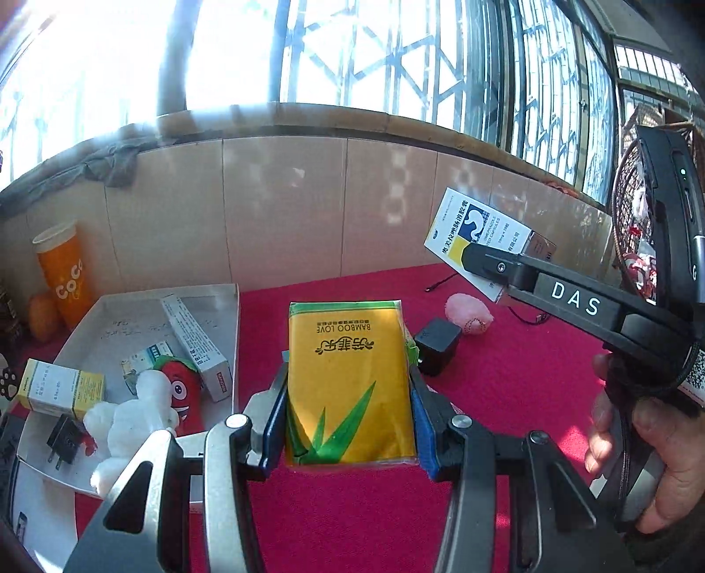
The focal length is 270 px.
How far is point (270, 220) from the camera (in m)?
0.404
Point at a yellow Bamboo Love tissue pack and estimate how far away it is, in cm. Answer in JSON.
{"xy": [348, 412], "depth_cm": 9.2}
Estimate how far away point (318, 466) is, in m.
0.082
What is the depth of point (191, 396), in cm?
20.2
